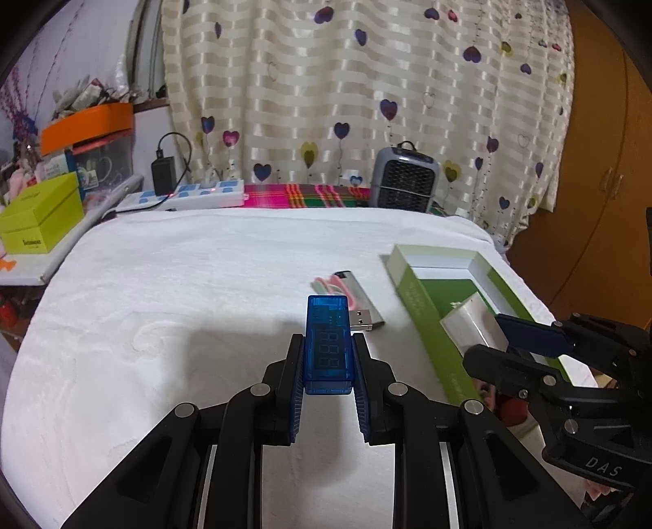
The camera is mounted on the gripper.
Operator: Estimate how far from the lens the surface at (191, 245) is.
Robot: Approx. 280 millimetres.
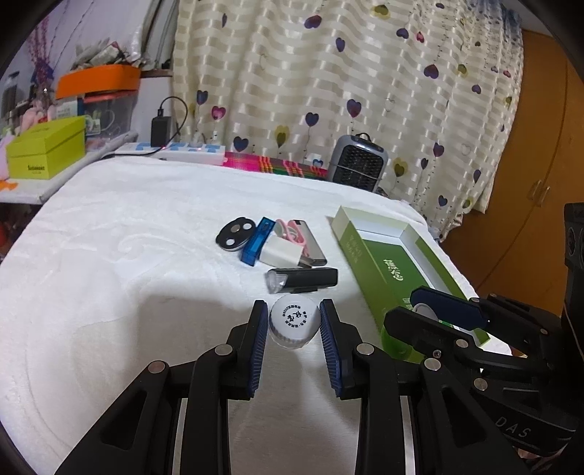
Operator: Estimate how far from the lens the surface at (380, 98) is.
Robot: Approx. 598 millimetres.
